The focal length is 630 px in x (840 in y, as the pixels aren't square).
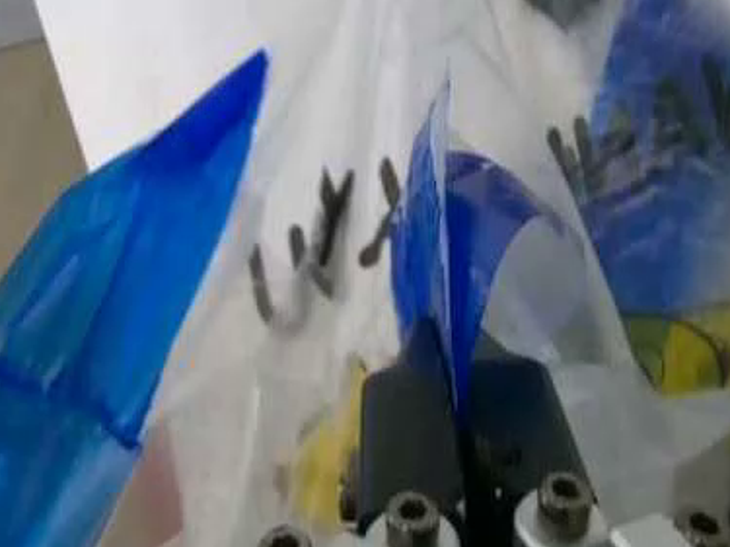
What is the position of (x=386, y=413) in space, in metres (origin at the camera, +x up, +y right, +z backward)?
(-0.019, 0.004, -0.110)

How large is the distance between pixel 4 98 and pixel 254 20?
1.857 meters

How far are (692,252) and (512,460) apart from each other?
211mm

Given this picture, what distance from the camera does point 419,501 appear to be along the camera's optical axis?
0.287ft

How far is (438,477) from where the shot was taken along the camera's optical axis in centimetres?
9.5

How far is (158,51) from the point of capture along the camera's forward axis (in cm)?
66.6

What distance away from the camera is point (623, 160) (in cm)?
28.2

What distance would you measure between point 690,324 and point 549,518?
0.724 ft

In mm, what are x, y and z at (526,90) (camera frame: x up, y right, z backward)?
(65, 77, -306)

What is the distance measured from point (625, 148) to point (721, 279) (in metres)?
0.058

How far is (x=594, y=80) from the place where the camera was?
0.947 ft

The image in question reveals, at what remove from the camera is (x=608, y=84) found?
28.5 centimetres

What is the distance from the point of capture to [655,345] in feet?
0.906

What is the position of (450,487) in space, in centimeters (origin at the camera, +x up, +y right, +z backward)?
(-2.4, 1.3, -9.3)

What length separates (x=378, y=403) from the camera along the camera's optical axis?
0.113 meters

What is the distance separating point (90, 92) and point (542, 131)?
699mm

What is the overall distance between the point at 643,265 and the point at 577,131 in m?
0.055

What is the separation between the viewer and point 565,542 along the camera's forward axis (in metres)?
0.084
